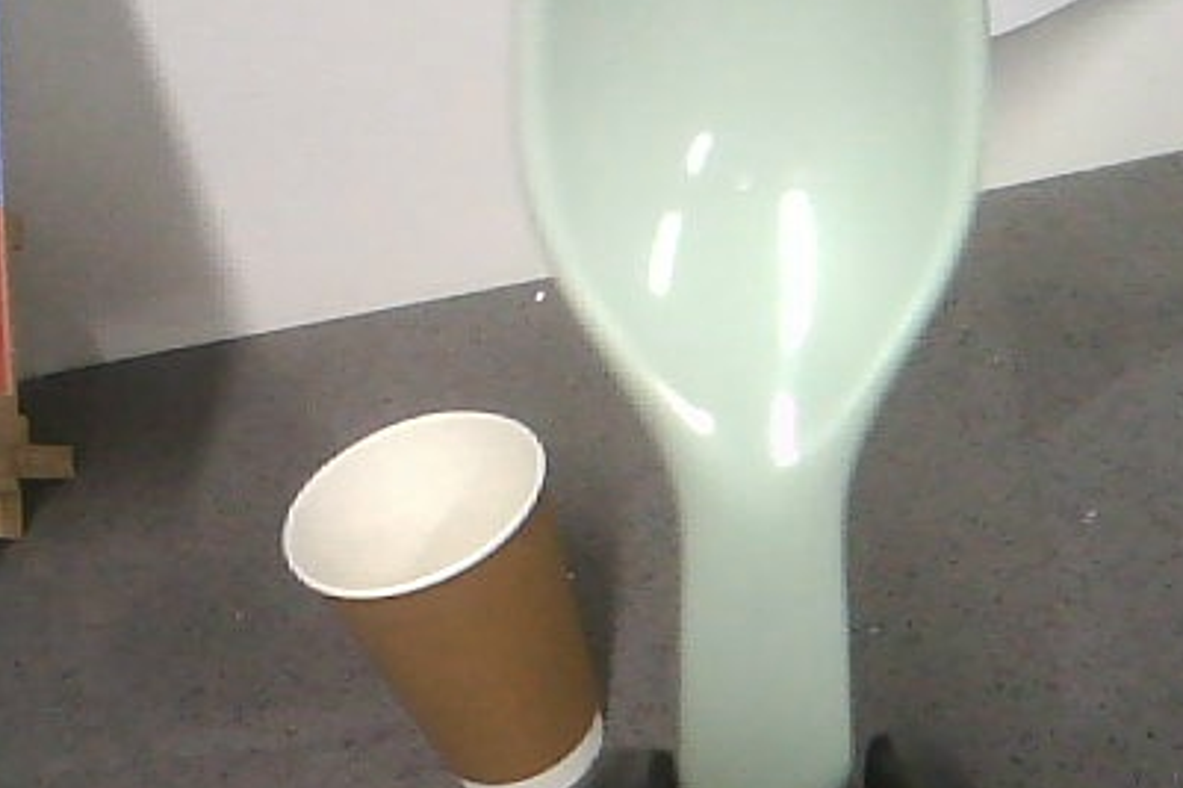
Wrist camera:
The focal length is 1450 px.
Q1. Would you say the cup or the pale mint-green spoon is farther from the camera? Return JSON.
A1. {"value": "cup"}

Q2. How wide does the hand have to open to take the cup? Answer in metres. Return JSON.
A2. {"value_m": 0.074}

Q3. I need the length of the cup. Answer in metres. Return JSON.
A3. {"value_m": 0.141}

